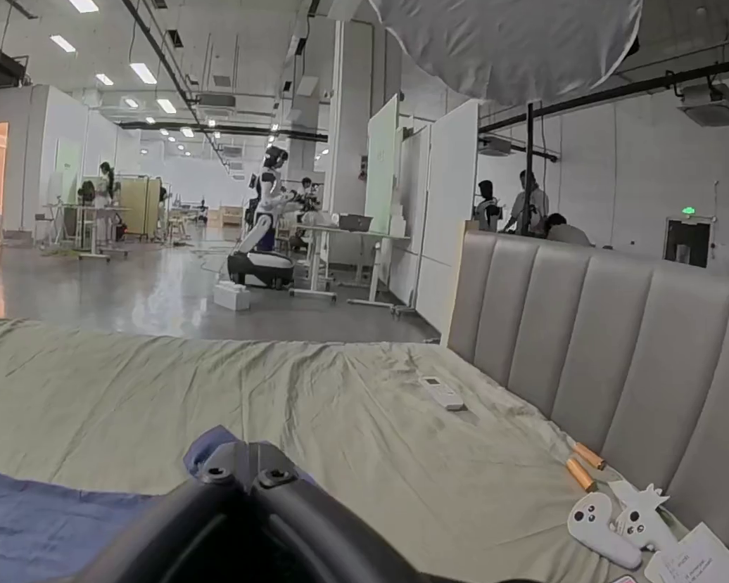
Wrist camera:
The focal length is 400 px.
Tell me how far into the scene point (63, 50) sits, measured from the camera. (in m) Round it.
5.1
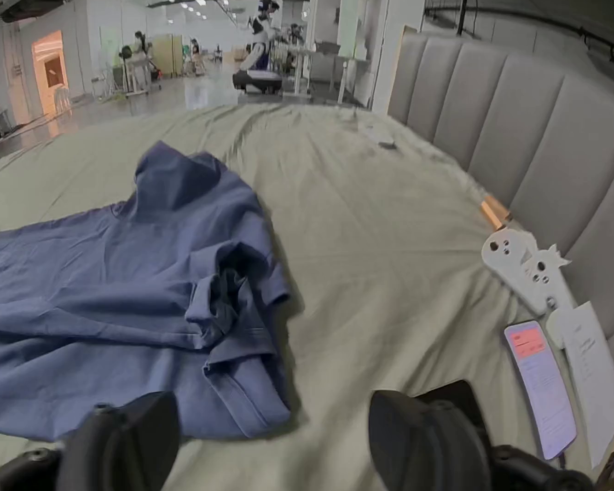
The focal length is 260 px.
Tell me how far into the scene point (419, 208) sits, measured from the camera. (in m) Round it.
0.4
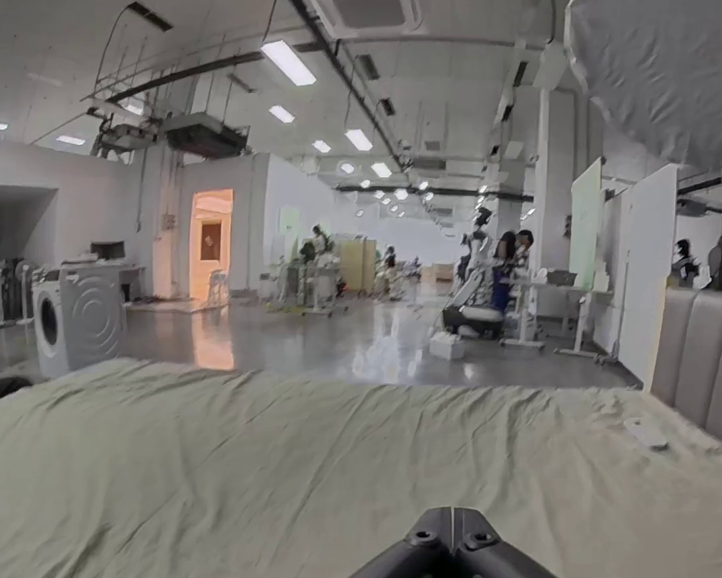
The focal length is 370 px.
Tell me how far into the scene point (593, 229) sits, measured from the camera. (in m) Round it.
3.4
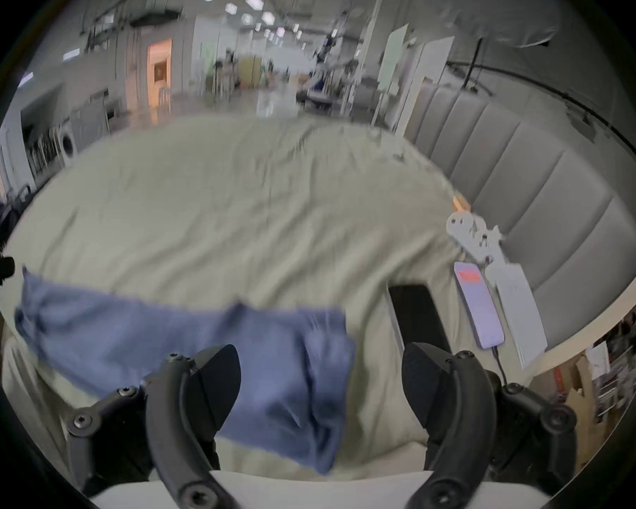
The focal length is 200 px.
Tell me how far into the scene point (398, 372) sits, measured from the camera. (in m) Round it.
0.2
